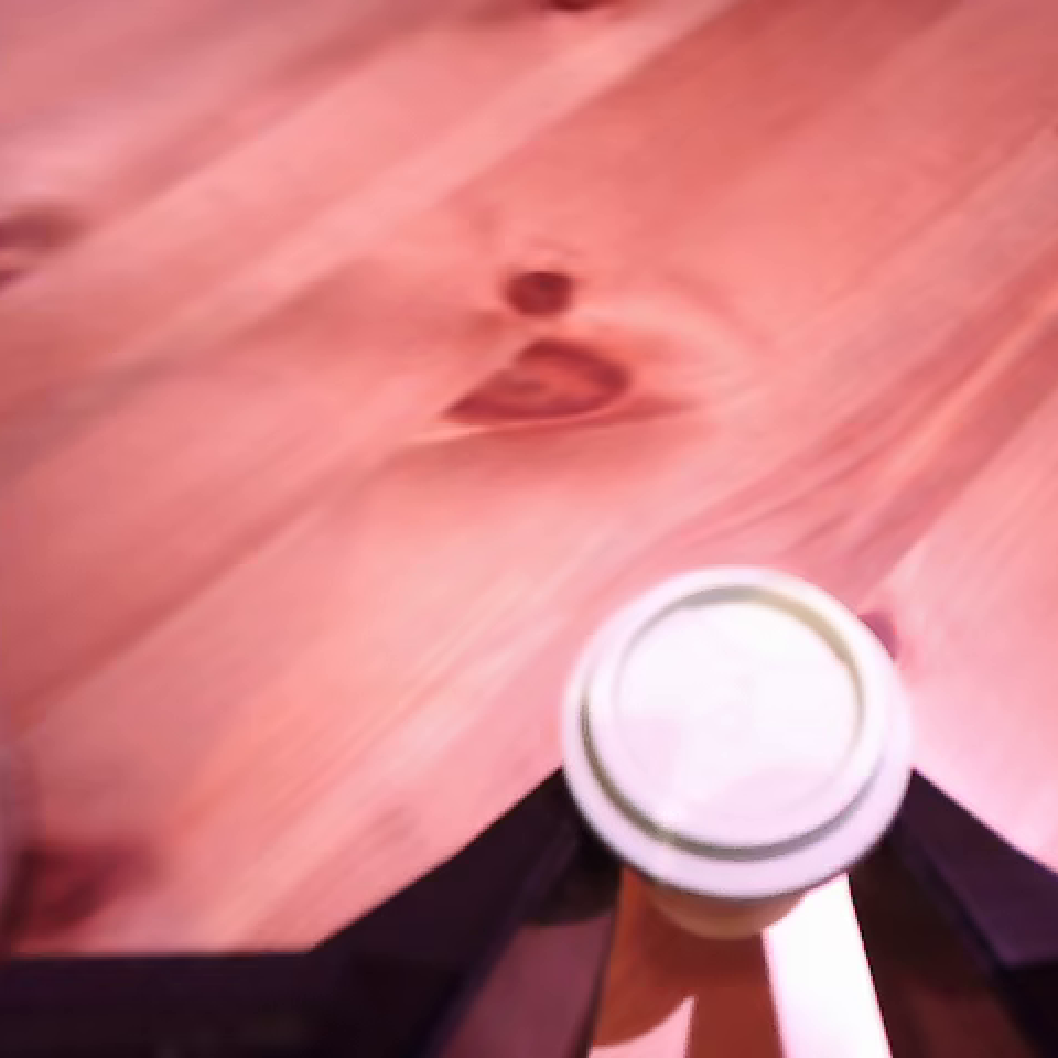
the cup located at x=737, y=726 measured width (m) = 0.034
